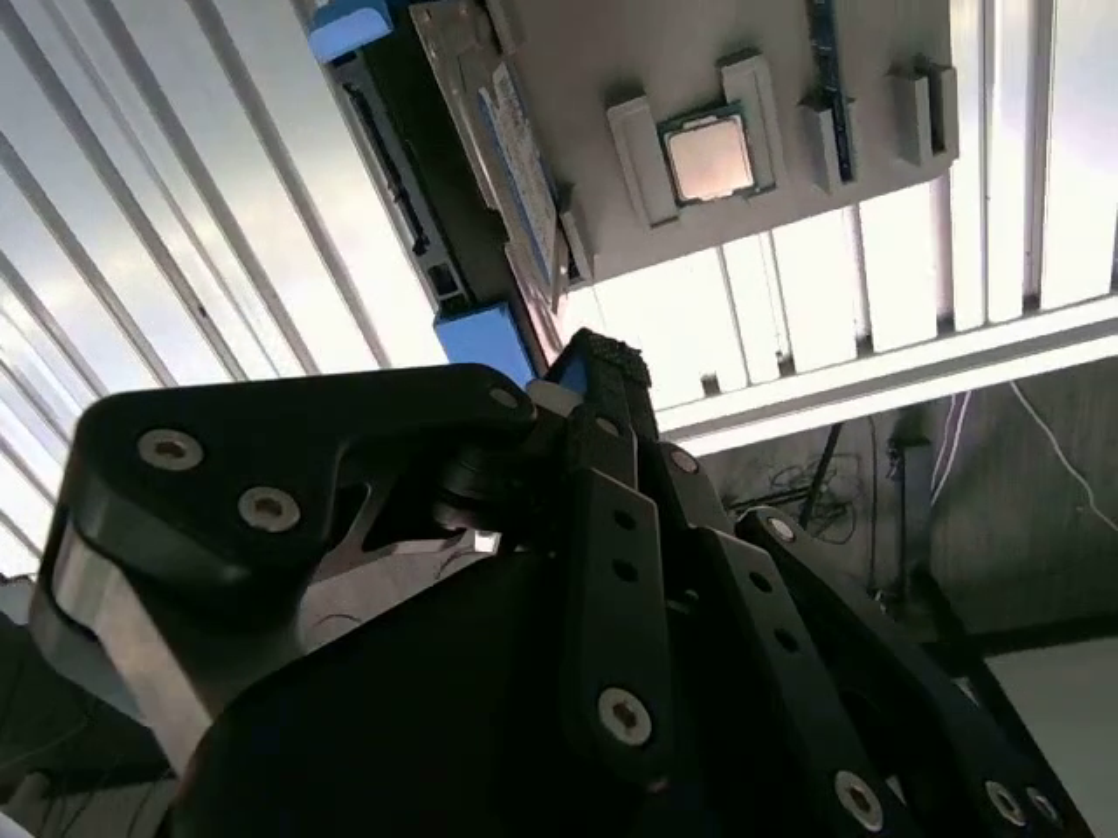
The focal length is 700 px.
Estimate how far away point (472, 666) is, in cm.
7.1
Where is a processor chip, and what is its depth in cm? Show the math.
Position in the image: (708, 152)
Opposite edges: (700, 120), (719, 198)
Apparent size = sqrt((719 - 700)^2 + (198 - 120)^2) = 80 px
True size ≈ 3.3 cm
Depth = focal length * true size / apparent size = 700 * 3.3 / 80 = 28.9 cm
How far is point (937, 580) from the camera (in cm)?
156.6
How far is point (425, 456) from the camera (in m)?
0.102
